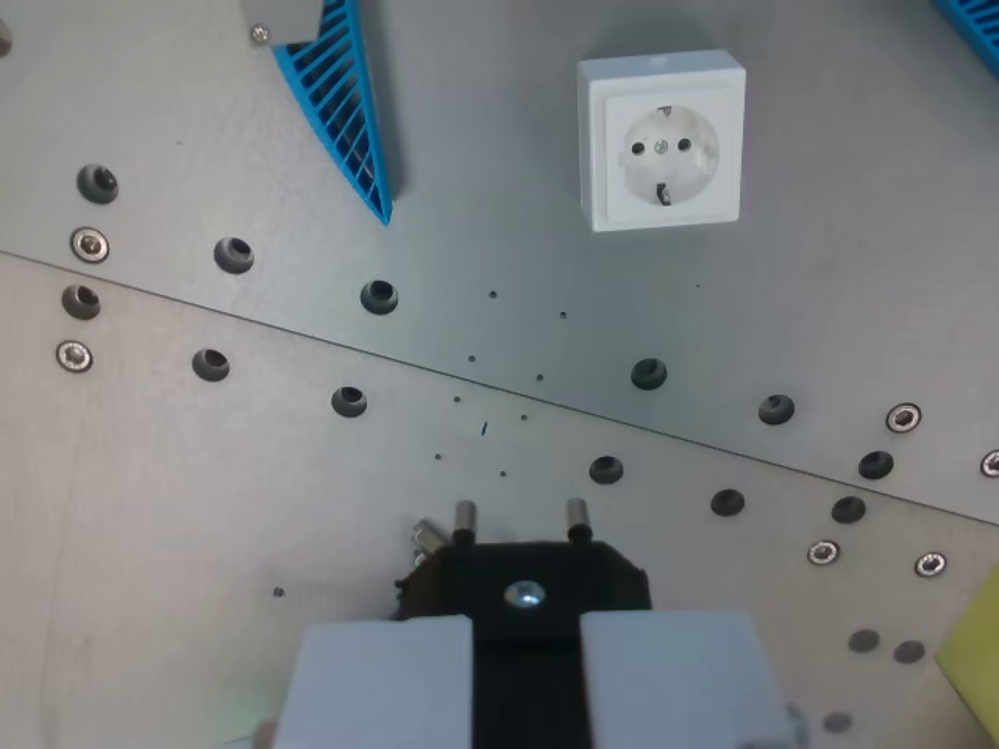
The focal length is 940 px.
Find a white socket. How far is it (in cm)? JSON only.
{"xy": [661, 116], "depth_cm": 38.3}
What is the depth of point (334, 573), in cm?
53.8
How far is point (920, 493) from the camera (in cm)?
51.4
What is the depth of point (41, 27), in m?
0.41
